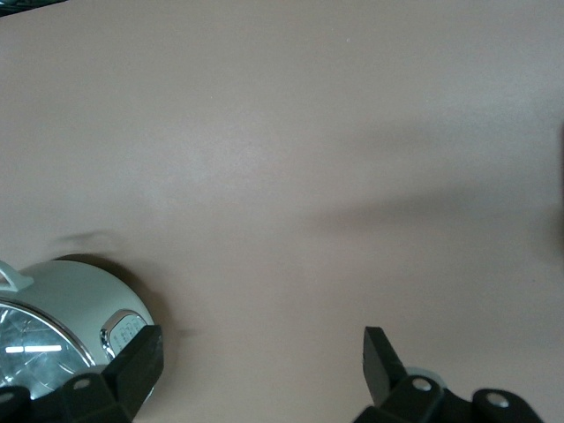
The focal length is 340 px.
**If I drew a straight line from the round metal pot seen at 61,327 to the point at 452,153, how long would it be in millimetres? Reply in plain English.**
Best guess: 475 millimetres.

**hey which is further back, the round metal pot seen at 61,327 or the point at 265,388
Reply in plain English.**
The point at 265,388 is further.

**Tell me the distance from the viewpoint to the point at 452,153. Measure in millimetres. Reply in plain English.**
Estimated at 409 millimetres.

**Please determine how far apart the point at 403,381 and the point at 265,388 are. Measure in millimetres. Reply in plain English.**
Close to 428 millimetres.

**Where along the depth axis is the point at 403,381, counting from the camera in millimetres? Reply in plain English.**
About 111 millimetres from the camera.

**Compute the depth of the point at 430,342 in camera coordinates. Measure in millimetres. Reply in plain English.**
The camera is 449 millimetres from the point at 430,342.

